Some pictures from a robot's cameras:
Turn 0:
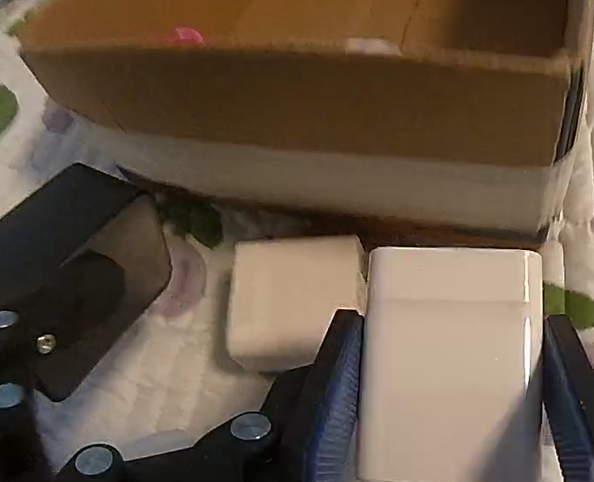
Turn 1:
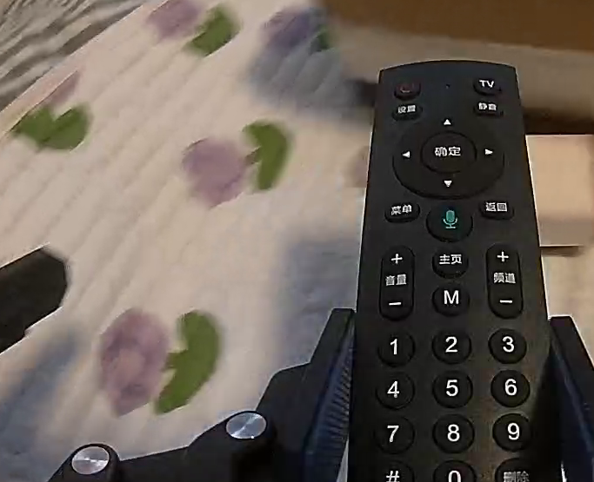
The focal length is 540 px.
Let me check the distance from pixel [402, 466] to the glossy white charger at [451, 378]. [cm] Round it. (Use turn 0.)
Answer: Approx. 2 cm.
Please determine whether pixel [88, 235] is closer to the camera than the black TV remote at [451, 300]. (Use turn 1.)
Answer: No.
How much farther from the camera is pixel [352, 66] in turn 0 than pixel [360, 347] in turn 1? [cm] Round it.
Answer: 3 cm.
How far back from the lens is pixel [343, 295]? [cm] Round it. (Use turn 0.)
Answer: Approx. 19 cm.
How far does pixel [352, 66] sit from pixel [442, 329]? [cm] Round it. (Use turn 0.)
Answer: Approx. 7 cm.
